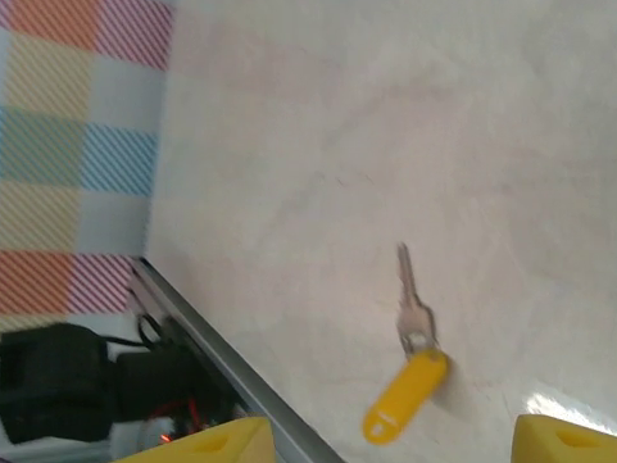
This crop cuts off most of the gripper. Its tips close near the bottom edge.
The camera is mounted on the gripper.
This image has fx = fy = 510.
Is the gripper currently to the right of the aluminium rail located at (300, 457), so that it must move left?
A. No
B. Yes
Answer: B
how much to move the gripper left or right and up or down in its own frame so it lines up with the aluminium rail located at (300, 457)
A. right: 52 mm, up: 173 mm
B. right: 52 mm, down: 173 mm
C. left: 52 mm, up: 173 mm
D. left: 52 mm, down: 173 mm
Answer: D
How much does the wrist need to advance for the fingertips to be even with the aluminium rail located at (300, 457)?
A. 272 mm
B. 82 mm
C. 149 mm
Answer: C
